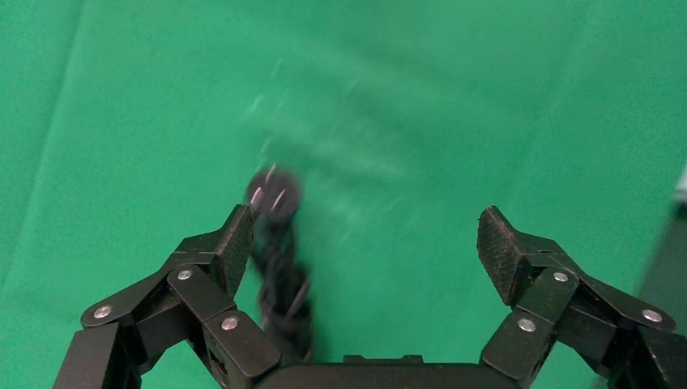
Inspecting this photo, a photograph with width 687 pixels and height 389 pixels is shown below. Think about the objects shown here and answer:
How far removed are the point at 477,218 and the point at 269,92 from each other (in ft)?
0.573

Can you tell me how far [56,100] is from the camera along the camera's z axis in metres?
0.263

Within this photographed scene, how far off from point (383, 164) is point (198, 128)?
0.452ft

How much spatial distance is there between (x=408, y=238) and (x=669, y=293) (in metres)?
0.189

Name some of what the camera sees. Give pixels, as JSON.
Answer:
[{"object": "cord", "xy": [279, 268]}]

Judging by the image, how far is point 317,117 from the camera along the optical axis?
25.3 cm

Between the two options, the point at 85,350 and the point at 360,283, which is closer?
the point at 85,350

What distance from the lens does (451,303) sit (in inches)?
10.21

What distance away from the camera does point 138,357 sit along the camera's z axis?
0.315 feet

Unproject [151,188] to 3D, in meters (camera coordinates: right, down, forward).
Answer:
(-0.146, -0.008, 0.266)

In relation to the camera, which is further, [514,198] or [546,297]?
[514,198]

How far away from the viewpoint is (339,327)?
0.267 m

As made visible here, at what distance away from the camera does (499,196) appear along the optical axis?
9.87 inches

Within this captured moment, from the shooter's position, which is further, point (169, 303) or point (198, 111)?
point (198, 111)

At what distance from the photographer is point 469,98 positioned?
246 millimetres

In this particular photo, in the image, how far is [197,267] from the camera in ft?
0.351

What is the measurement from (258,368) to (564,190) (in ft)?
0.819

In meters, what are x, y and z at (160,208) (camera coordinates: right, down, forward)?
(-0.140, 0.008, 0.267)
